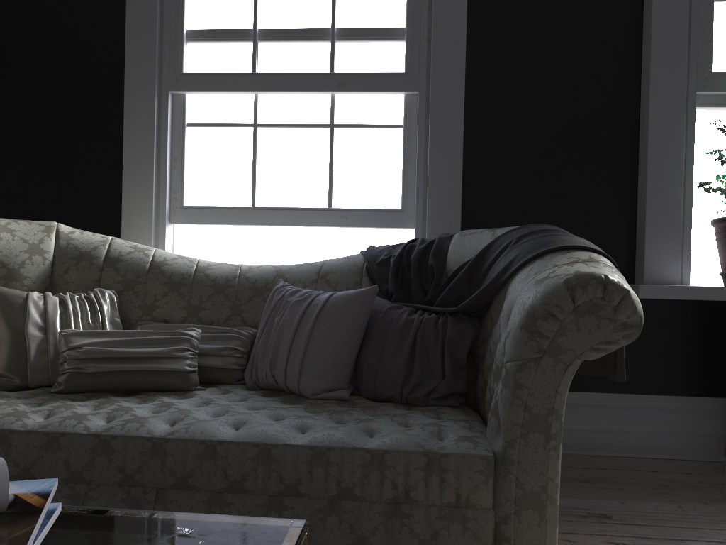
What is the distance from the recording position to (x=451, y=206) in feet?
10.8

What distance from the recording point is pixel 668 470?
122 inches

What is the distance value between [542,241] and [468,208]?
4.14 feet

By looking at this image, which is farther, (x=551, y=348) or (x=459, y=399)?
(x=459, y=399)

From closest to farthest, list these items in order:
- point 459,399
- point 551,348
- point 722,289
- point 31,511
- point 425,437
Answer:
1. point 31,511
2. point 551,348
3. point 425,437
4. point 459,399
5. point 722,289

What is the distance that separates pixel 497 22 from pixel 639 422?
2268 millimetres

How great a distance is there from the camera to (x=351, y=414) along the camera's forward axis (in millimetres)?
2110

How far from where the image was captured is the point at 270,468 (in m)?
1.83

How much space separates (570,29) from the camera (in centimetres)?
336

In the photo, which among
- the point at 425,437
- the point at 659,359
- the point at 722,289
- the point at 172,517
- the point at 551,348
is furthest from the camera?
the point at 659,359

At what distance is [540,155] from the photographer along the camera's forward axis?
11.1ft

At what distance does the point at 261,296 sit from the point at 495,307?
3.59 ft

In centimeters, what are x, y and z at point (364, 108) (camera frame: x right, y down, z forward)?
(1, -96, 343)

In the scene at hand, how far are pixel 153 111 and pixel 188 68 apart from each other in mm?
307

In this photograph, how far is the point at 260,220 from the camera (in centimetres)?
346

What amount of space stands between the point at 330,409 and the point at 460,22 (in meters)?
2.19

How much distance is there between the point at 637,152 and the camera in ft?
10.9

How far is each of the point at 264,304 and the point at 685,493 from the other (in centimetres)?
204

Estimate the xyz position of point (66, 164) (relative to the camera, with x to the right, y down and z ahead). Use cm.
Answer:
(-170, -69, 361)

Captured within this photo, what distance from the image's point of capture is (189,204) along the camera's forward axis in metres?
3.52

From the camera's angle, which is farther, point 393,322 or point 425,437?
point 393,322

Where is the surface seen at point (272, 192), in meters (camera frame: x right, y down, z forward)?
(-0.50, -0.51, 3.48)

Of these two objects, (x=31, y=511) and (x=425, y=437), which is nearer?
(x=31, y=511)
